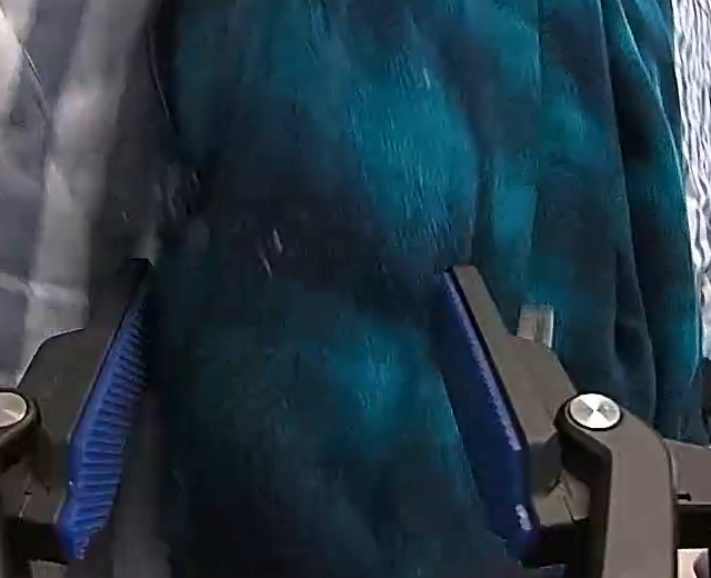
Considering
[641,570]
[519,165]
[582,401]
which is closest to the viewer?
[641,570]

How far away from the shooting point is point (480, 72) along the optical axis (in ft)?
0.51

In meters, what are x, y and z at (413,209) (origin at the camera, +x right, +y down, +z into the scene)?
(0.011, -0.015, 0.129)

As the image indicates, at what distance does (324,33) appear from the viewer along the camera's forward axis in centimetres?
11.6

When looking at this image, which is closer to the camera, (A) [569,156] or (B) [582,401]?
(B) [582,401]

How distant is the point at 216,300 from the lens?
0.11m

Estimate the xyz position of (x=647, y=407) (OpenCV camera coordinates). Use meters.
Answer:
(0.099, 0.045, 0.217)

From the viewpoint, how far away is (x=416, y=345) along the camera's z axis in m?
0.13

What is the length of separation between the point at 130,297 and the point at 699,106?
0.52 m

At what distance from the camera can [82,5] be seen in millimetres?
104

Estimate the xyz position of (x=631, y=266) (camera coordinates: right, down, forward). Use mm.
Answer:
(88, -3, 207)

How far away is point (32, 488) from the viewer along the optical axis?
0.07m

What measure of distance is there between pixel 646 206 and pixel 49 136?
19.1 cm

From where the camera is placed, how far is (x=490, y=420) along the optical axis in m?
0.09

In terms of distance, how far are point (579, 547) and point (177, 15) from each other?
0.360 feet

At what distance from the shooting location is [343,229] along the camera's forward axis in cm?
12.0

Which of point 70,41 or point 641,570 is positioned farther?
point 70,41

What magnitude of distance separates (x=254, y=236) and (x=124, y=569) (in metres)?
0.07

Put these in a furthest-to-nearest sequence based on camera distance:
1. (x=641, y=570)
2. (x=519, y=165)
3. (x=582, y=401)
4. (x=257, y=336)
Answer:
(x=519, y=165), (x=257, y=336), (x=582, y=401), (x=641, y=570)

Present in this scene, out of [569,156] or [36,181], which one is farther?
[569,156]

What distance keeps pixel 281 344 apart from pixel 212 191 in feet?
0.09

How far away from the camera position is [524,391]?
9.1 cm

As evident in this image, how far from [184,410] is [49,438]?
33mm
